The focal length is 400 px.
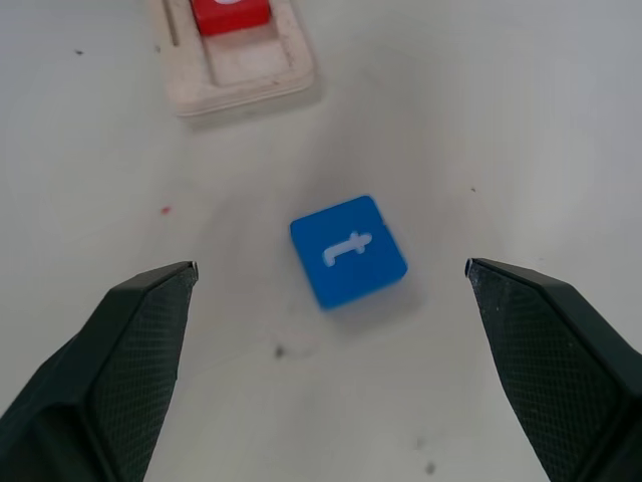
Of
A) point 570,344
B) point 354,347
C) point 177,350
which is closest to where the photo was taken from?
point 570,344

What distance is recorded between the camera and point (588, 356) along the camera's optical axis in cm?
6.1

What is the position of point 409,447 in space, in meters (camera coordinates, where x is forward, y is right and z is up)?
(0.134, 0.032, -0.070)

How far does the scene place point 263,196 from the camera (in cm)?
16.6

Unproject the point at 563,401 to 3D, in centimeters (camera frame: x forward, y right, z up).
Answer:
(6.6, 4.2, -2.7)

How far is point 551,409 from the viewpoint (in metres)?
0.070

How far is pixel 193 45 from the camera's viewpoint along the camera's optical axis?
0.602ft

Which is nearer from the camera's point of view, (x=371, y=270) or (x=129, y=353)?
(x=129, y=353)

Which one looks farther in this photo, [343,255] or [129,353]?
[343,255]

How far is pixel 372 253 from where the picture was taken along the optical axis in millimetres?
148

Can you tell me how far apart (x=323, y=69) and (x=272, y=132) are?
0.042 metres

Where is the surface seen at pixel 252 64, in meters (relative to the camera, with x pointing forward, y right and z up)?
(0.182, -0.029, 0.081)

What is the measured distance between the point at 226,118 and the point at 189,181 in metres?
0.034

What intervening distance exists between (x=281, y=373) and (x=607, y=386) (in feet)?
0.343

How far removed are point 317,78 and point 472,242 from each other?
103mm

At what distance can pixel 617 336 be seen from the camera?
6.4 centimetres

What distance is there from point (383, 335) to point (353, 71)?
0.124 meters

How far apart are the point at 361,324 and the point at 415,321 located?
0.020 metres

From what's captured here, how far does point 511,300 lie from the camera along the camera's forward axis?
0.083 metres

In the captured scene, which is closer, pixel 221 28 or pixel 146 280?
pixel 146 280

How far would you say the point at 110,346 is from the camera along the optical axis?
0.061 meters

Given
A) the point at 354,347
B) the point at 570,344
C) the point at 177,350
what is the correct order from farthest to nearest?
the point at 354,347
the point at 177,350
the point at 570,344

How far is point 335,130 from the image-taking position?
17.8 cm
